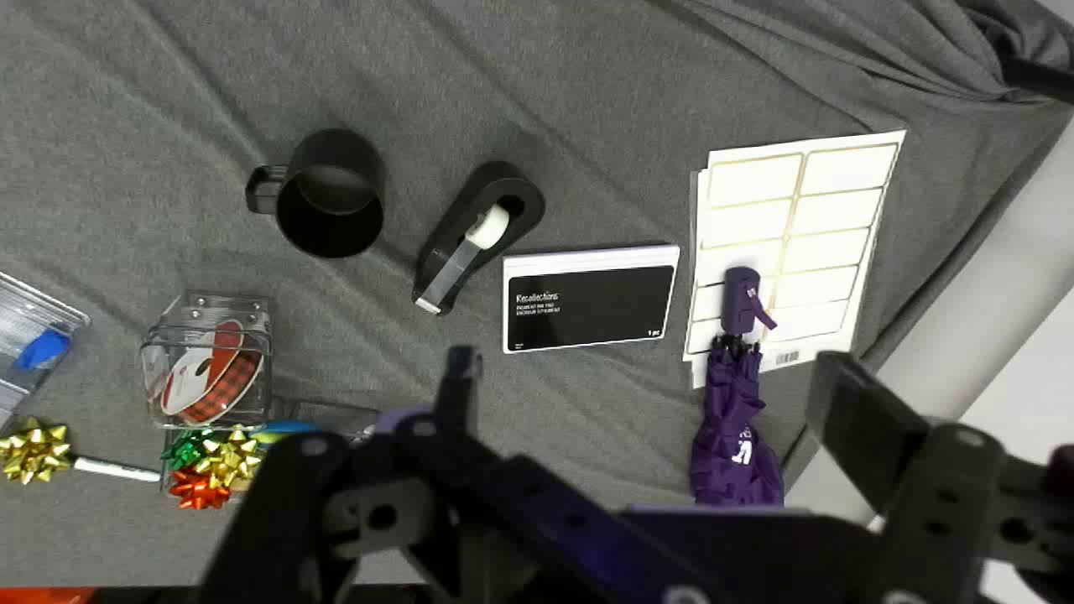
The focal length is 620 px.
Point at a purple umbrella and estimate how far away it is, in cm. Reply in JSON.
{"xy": [735, 419], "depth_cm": 81.1}
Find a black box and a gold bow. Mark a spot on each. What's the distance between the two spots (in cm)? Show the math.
Black box: at (590, 299), depth ≈ 70.0 cm
Gold bow: at (36, 450), depth ≈ 65.3 cm
Difference across the image ≈ 61.2 cm
Depth difference = 70.0 − 65.3 = 4.7 cm
Total distance = √(difference across the image² + depth difference²) = √(61.2² + 4.7²) = 61.4 cm
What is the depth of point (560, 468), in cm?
86.1
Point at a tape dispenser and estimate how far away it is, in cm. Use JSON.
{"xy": [478, 235], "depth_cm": 59.2}
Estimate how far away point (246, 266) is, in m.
0.601
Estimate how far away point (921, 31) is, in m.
0.587
